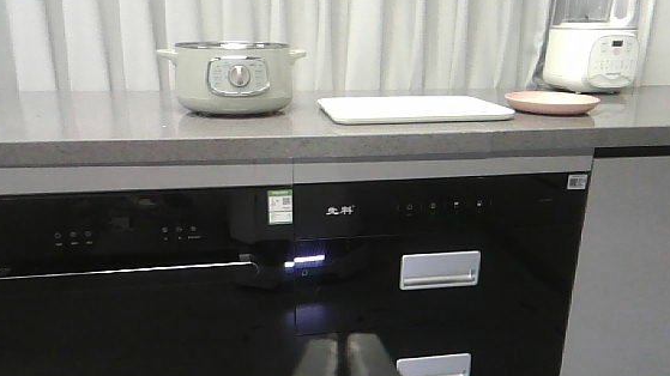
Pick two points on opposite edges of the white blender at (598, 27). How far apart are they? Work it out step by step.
Real size ≈ 23.5 cm
Endpoints: (552, 23), (637, 31)
Size in pixels = √((637 - 552)² + (31 - 23)²) = 85 px
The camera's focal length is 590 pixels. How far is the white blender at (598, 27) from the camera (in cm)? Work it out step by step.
Depth = focal length · real size / size in pixels = 590 · 23.5 / 85 = 163.1 cm
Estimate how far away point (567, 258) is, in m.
1.217
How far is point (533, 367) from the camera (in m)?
1.305
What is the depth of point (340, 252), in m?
1.112
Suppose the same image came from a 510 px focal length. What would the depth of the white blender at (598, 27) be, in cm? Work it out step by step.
Depth = focal length · real size / size in pixels = 510 · 23.5 / 85 = 141.0 cm
